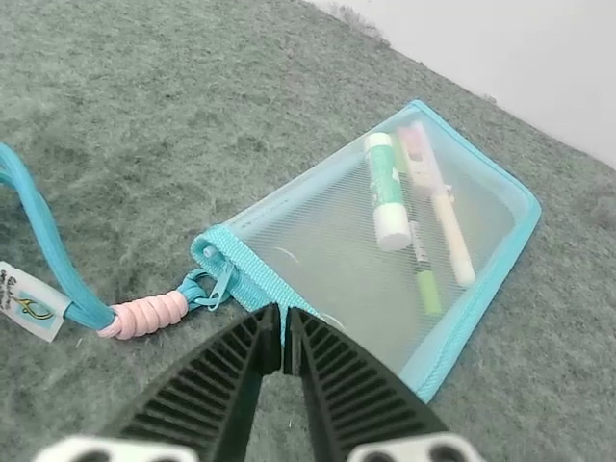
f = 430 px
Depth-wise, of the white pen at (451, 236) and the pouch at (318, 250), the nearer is the pouch.
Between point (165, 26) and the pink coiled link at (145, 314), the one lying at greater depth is point (165, 26).
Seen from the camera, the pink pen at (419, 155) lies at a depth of 36 cm.
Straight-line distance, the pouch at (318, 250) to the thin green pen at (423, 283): 7 cm.
